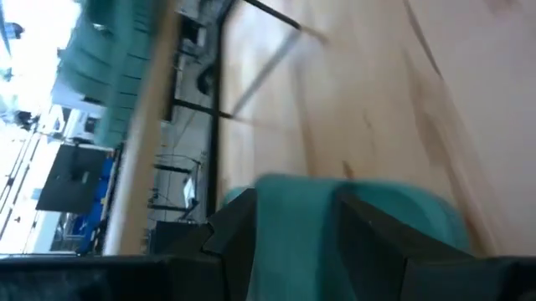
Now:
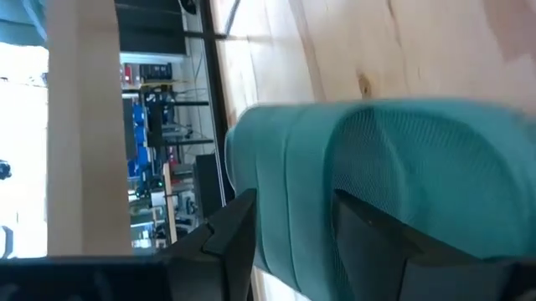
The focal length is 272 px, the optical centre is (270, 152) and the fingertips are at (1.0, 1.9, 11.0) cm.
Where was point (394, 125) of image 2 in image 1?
[369, 195]
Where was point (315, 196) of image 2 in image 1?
[312, 238]
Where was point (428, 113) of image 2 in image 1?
[389, 189]
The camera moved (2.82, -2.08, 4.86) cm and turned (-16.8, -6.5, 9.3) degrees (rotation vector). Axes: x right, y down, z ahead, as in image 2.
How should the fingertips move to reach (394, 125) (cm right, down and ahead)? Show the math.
Same point in image 1: (369, 195)
Lens distortion: small
Corrected for the turn = (369, 195) rotated by (16.8, 6.5, -9.3) degrees = (406, 95)
Disparity in y = 95 - 125 = -30 px
Pixels from centre = 95 - 152 = -57 px
Depth = (focal length * move down - pixels from centre * move ahead) / disparity = (272 * (-2.08) - (-57) * 4.86) / (-30) = (-565.76 - (-277.02)) / (-30) = -288.74 / (-30) = 9.6 cm
Right of the camera = (x - centre x) * depth / focal length = (394 - 270) * 9.6 / 272 = 4.4 cm
Down from the camera = (y - centre y) * depth / focal length = (125 - 152) * 9.6 / 272 = -1.0 cm
Offset = (right, down, depth) - fingertips = (4.4, -1.0, 9.6) - (1.0, 1.9, 11.0) = (3.4, -2.9, -1.4) cm
Would closing now pinch that exact spot? no
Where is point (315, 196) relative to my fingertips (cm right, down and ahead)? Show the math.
Same point in image 1: (312, 238)
Lens distortion: small
Corrected for the turn = (312, 238) rotated by (16.8, 6.5, -9.3) degrees = (349, 147)
Disparity in y = 147 - 196 = -49 px
Pixels from centre = 147 - 152 = -5 px
Depth = (focal length * move down - pixels from centre * move ahead) / disparity = (272 * (-2.08) - (-5) * 4.86) / (-49) = (-565.76 - (-24.3)) / (-49) = -541.46 / (-49) = 11.1 cm
Right of the camera = (x - centre x) * depth / focal length = (315 - 270) * 11.1 / 272 = 1.8 cm
Down from the camera = (y - centre y) * depth / focal length = (196 - 152) * 11.1 / 272 = 1.8 cm
Offset = (right, down, depth) - fingertips = (1.8, 1.8, 11.1) - (1.0, 1.9, 11.0) = (0.8, -0.1, 0.1) cm
Would closing now pinch that exact spot? yes
